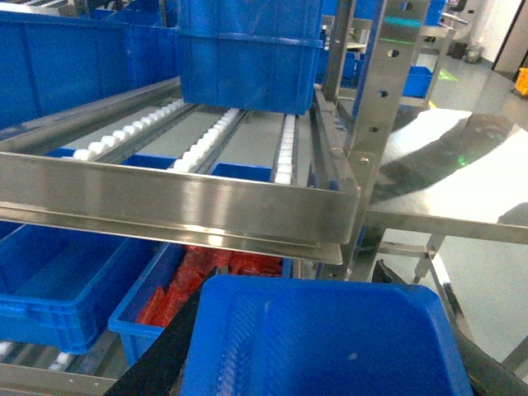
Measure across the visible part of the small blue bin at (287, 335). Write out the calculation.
Real size ≈ 4.9 cm
Edges: (192, 335), (453, 335)
Apparent size = 453 - 192 = 261 px
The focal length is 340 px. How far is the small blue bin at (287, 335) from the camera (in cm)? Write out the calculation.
Depth = focal length * real size / apparent size = 340 * 4.9 / 261 = 6.4 cm
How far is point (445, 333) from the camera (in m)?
0.061
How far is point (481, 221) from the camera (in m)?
0.583
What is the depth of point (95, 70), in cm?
68.9
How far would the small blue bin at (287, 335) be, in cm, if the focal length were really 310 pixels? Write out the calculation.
Depth = focal length * real size / apparent size = 310 * 4.9 / 261 = 5.8 cm
